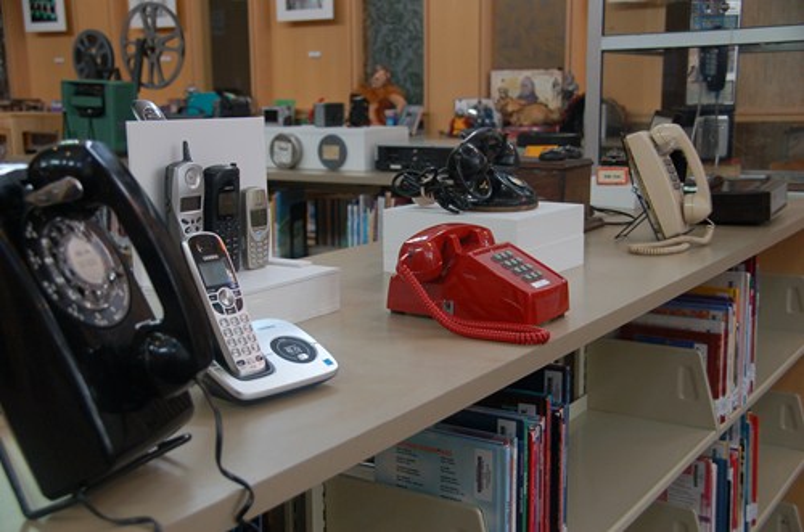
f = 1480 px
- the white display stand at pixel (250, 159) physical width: 0.2m
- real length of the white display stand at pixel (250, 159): 0.3m
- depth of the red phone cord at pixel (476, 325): 1.9m
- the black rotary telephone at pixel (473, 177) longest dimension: 0.2m
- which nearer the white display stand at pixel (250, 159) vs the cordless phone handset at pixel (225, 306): The cordless phone handset
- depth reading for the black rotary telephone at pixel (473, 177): 2.2m
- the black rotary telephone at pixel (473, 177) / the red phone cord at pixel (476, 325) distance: 0.4m
